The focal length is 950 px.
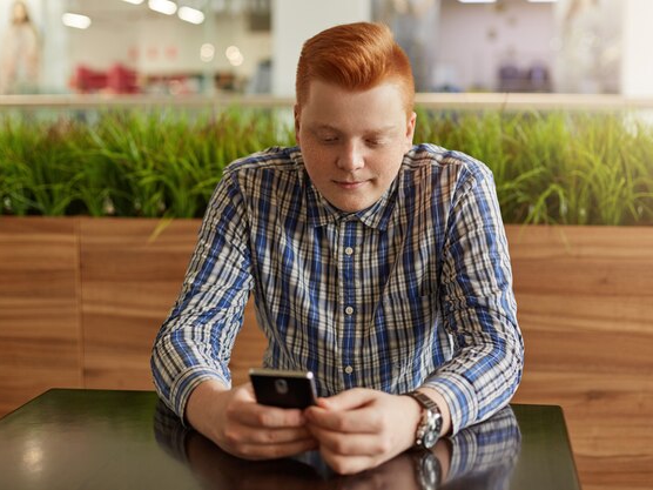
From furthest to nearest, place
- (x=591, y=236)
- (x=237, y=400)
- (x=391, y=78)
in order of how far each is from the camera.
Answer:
(x=591, y=236), (x=391, y=78), (x=237, y=400)

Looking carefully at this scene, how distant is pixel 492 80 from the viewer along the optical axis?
449 inches

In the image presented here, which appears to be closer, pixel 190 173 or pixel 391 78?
pixel 391 78

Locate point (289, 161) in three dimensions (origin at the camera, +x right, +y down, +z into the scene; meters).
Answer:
(-0.07, -0.16, 1.82)

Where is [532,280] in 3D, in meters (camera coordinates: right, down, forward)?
(0.58, 0.10, 2.65)

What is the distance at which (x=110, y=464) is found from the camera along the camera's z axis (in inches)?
48.1

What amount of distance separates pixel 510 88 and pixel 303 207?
374 inches

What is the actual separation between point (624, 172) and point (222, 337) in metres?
1.48

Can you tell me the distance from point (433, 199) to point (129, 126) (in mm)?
1588

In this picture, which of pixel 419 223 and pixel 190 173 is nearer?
pixel 419 223

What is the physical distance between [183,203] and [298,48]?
509cm

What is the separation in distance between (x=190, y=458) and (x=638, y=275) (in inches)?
67.1

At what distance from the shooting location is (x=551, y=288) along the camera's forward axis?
2639 millimetres

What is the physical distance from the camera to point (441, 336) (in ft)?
6.00

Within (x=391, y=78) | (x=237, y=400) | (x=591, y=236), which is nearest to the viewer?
(x=237, y=400)

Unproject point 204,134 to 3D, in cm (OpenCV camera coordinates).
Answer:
(-38, -35, 296)

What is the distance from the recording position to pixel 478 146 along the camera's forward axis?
2.75 metres

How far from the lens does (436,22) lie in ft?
36.7

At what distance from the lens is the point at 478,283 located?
62.6 inches

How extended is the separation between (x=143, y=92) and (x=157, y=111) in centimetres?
718

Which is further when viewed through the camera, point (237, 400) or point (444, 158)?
point (444, 158)

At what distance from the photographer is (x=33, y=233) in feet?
9.69

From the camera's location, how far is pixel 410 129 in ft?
5.32
